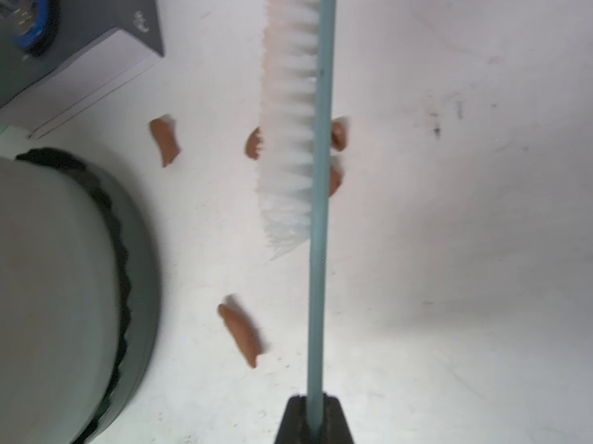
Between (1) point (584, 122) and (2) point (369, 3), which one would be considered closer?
(1) point (584, 122)

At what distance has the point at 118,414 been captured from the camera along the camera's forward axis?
232 mm

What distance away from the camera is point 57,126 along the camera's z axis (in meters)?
0.30

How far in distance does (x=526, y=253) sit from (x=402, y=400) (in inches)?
3.58

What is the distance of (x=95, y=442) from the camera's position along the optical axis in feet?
0.82

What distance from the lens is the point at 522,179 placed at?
15.4 centimetres

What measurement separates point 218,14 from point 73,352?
0.23 metres

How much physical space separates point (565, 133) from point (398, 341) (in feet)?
0.40

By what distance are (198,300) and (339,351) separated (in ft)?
0.33

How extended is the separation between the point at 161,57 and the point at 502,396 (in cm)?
30.0

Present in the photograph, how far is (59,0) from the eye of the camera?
246 millimetres

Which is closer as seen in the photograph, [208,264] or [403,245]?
[403,245]

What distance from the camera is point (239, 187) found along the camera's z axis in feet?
0.71

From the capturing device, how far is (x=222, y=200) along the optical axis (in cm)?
22.1

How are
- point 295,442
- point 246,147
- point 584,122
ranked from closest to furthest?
1. point 295,442
2. point 584,122
3. point 246,147

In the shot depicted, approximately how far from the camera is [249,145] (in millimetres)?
215

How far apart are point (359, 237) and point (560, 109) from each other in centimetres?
11.1

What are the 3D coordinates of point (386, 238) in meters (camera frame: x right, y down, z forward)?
(0.049, 0.008, 0.175)

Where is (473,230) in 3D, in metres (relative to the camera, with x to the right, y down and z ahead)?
(0.088, 0.004, 0.159)

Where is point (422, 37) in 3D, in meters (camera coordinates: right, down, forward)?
(0.070, -0.096, 0.182)

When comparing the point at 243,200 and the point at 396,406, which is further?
the point at 243,200

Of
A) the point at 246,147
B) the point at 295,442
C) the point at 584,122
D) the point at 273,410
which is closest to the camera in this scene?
the point at 295,442

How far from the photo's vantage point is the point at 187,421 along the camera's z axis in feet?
0.71
